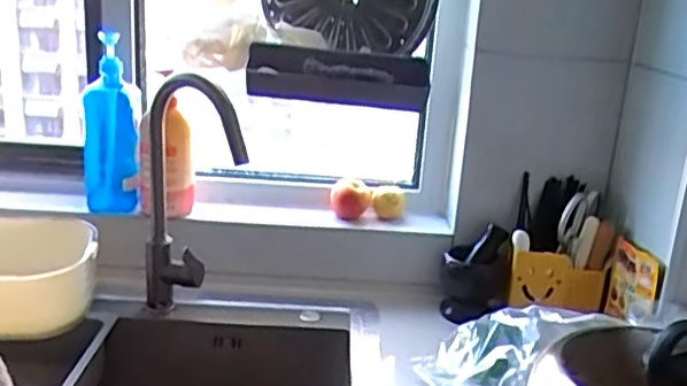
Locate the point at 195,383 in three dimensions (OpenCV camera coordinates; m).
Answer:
(-0.231, 0.297, 1.118)

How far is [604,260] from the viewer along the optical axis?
3.644 ft

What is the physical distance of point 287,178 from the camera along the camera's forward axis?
1321mm

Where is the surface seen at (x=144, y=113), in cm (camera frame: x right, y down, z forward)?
(-35.1, -14.0, 125.9)

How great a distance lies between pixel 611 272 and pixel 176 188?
708 mm

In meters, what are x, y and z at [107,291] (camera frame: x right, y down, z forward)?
(-0.378, 0.157, 1.148)

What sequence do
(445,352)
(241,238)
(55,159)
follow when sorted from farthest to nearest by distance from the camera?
(55,159) → (241,238) → (445,352)

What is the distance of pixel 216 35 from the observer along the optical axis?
1.18 meters

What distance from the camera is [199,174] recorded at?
1311 mm

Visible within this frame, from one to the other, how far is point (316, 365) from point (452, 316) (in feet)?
0.79

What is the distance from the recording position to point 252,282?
1205mm

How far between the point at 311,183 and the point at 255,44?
27.3 cm

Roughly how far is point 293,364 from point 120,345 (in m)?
0.27

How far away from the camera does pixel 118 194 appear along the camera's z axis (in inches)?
47.89

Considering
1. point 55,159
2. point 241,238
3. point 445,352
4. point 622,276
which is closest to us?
point 445,352

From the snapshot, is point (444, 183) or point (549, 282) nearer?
point (549, 282)

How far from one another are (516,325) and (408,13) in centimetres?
58.2

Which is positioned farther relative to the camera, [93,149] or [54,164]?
[54,164]

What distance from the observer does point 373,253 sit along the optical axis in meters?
1.25

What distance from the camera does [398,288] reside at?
4.084 feet

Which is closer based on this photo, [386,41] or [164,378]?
[164,378]

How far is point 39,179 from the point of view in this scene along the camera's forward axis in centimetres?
140.6

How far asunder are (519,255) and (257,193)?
1.590 ft
